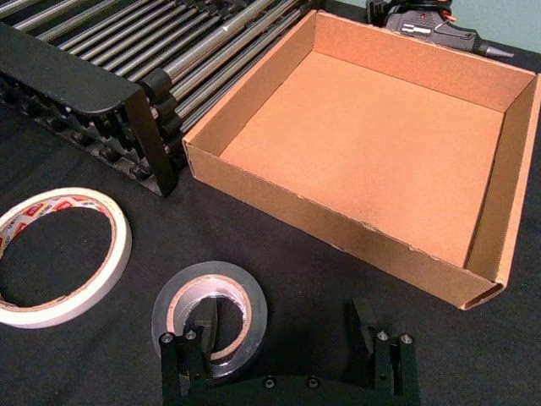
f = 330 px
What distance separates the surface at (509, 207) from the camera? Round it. Approximately 19 centimetres.
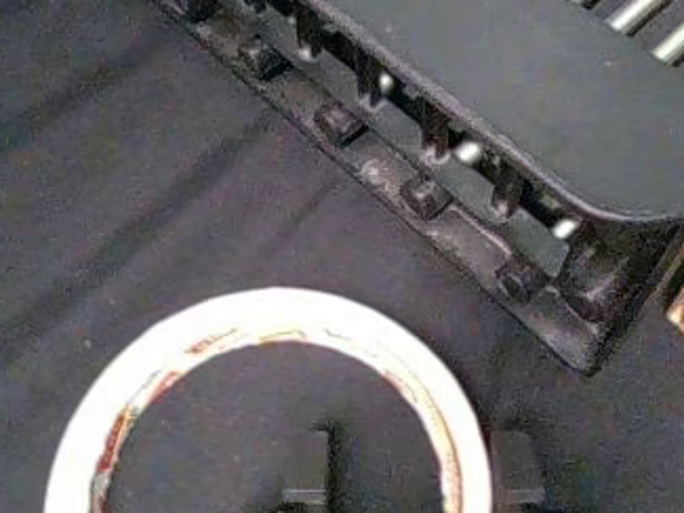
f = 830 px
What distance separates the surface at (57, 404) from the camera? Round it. Approximately 20 centimetres.
